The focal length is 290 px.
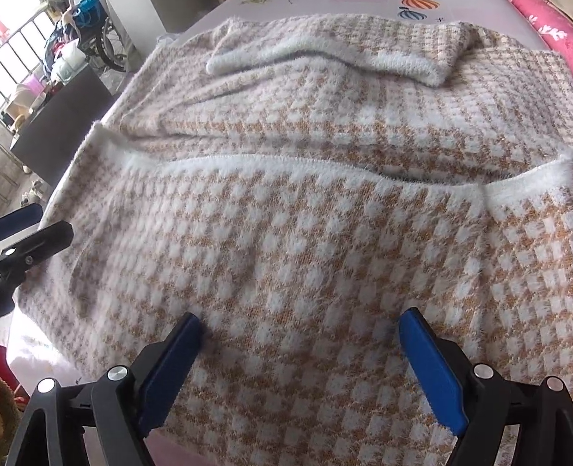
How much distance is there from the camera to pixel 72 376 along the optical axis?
0.155 meters

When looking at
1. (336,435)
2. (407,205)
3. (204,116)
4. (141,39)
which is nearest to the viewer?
(336,435)

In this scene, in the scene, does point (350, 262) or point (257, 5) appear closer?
point (350, 262)

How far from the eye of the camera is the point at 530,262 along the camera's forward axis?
104 mm

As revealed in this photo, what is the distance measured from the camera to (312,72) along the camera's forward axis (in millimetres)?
159

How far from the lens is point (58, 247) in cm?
13.8

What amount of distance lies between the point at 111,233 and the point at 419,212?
193mm

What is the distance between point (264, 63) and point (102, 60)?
75.45 inches

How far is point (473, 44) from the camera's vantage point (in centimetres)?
17.6

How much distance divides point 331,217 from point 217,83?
14.9 cm

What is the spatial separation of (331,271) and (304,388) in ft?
0.164

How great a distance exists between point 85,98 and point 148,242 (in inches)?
53.42

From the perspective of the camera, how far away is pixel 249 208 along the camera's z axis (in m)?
0.135

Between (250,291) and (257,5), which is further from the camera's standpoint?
(257,5)

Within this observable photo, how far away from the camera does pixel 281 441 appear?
3.77 inches

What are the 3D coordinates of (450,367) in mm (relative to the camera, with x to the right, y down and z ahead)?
(49, 40, 68)

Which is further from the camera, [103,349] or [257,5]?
[257,5]

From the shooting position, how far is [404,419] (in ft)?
0.312

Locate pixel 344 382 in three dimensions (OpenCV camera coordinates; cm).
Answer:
(2.3, 6.0, 10.2)

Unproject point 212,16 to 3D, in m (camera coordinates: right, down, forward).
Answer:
(-0.145, -0.412, 0.414)

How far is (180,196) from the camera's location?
15.5 centimetres

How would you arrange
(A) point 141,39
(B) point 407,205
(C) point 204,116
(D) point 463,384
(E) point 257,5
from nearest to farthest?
(D) point 463,384
(B) point 407,205
(C) point 204,116
(E) point 257,5
(A) point 141,39
